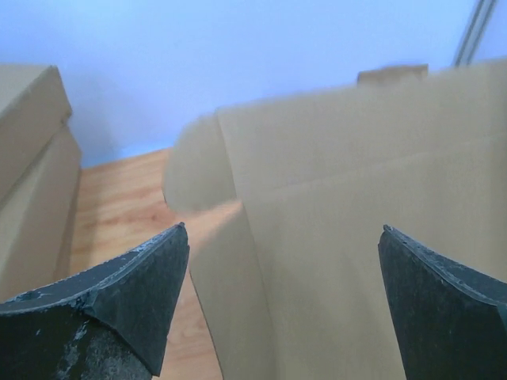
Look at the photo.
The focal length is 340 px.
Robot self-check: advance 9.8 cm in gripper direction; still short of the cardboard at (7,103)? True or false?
True.
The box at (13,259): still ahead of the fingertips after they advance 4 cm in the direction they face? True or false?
True.
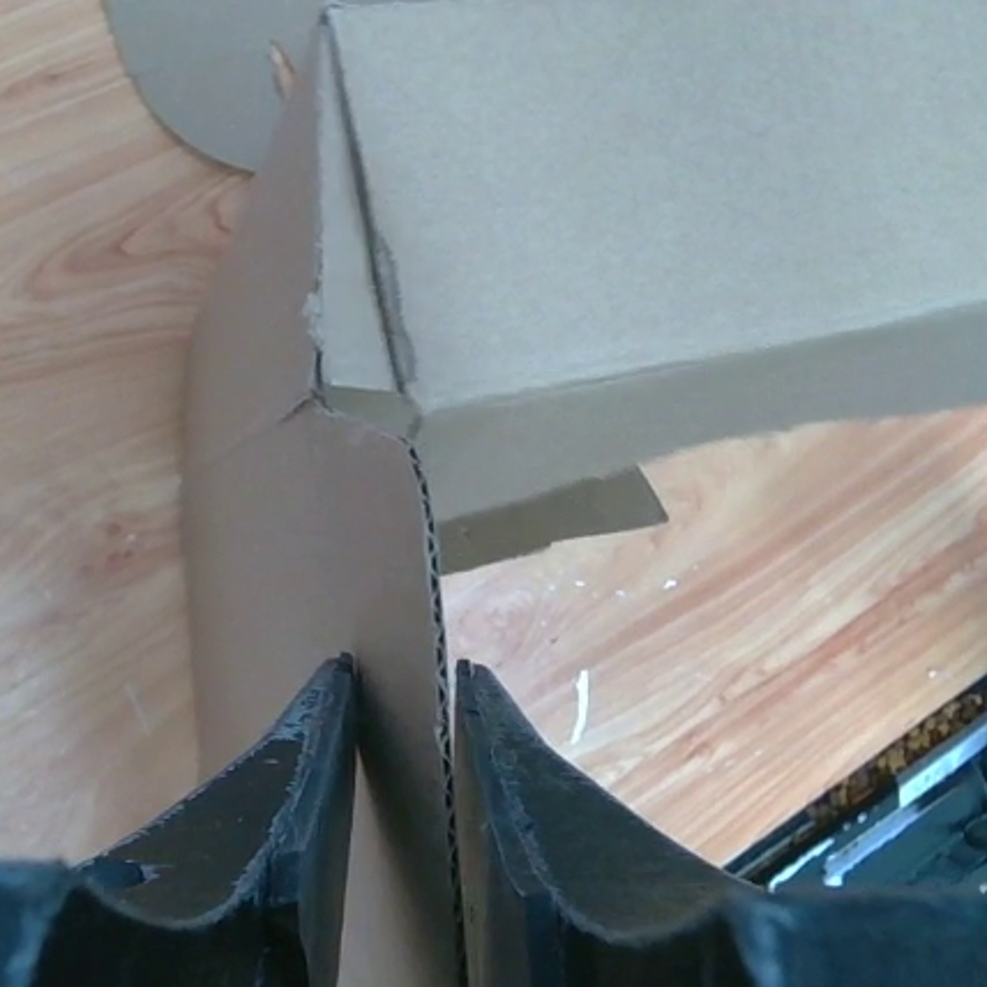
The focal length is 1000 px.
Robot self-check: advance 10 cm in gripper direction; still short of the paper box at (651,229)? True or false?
False.
